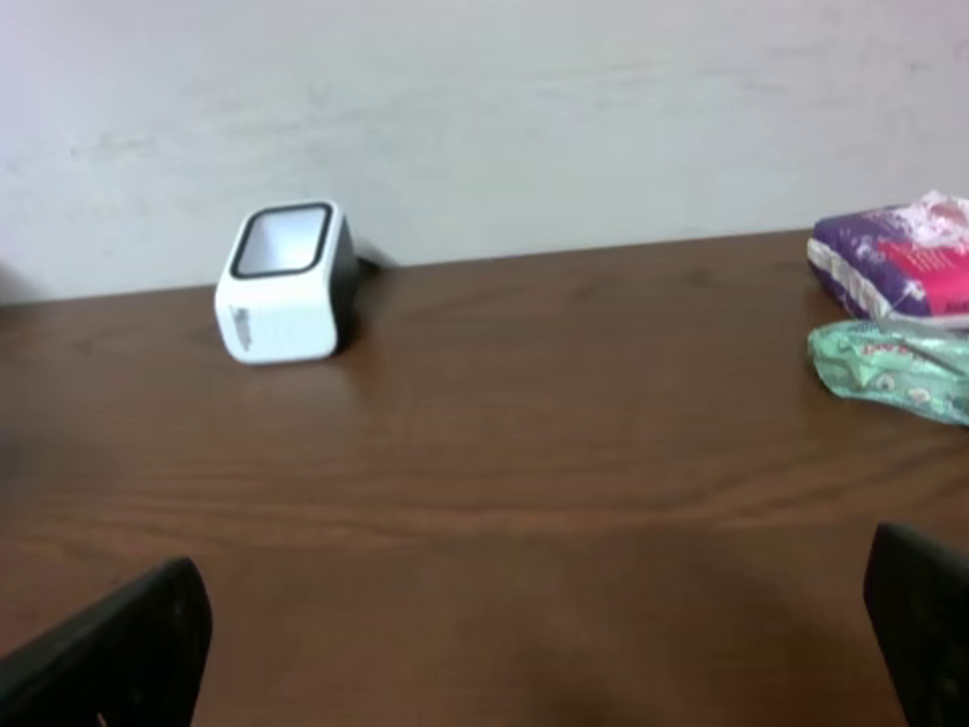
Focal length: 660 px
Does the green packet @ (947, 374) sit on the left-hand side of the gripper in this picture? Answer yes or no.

no

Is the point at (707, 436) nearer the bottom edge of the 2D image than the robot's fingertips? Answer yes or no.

No.

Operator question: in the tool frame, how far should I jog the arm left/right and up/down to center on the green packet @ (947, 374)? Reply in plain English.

Shift 0.228 meters right and 0.079 meters down.

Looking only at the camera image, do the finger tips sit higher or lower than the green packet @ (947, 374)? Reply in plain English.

In the camera image, the finger tips appear lower than the green packet @ (947, 374).

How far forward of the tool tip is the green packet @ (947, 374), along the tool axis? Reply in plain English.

Estimated 0.242 meters.

